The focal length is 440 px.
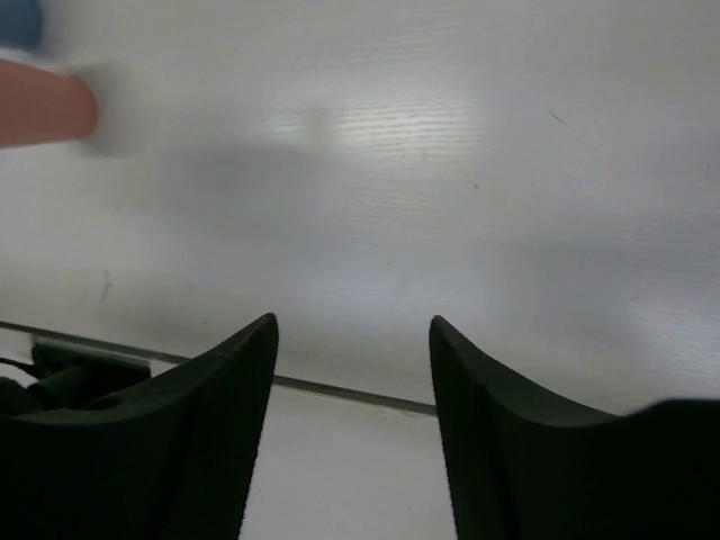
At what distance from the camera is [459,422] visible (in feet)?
0.32

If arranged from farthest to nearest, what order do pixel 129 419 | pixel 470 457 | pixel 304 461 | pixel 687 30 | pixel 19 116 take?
pixel 304 461, pixel 19 116, pixel 687 30, pixel 470 457, pixel 129 419

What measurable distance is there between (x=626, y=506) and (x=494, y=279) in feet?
1.04

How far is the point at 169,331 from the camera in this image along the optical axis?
487mm

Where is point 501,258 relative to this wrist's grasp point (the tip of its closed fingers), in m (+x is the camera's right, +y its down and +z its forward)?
(0.108, -0.026, 0.195)

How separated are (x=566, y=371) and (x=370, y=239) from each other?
191mm

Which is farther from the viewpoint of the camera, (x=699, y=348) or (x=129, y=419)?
(x=699, y=348)

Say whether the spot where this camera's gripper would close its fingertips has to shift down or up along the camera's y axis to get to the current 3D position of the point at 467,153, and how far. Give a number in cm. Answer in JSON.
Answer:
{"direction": "up", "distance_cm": 10.5}

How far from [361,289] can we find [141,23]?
1.039 feet

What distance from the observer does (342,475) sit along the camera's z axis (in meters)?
0.45

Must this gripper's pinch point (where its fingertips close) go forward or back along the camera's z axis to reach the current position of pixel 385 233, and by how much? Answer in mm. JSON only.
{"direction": "forward", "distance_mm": 222}

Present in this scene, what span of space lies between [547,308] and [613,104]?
152 mm

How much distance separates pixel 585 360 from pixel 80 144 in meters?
0.53

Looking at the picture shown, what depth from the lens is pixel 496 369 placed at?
0.10 metres

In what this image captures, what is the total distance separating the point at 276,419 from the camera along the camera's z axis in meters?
0.46

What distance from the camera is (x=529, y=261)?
337mm

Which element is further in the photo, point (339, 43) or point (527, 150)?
point (339, 43)

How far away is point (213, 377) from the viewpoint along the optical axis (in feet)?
0.29

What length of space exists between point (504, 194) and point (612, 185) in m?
0.07

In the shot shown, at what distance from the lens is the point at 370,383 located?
41.3 cm

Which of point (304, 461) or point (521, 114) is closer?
point (521, 114)

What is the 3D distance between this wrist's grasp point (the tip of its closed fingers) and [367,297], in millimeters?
243

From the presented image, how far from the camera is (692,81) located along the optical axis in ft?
0.91

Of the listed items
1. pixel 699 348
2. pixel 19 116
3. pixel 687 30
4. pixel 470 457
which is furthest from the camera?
pixel 19 116

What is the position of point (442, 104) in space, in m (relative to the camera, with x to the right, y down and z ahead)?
(0.054, -0.122, 0.330)

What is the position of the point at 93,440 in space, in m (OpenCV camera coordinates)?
(-0.032, 0.020, 0.051)

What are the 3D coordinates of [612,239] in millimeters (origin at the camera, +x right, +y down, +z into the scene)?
(174, -20, 314)
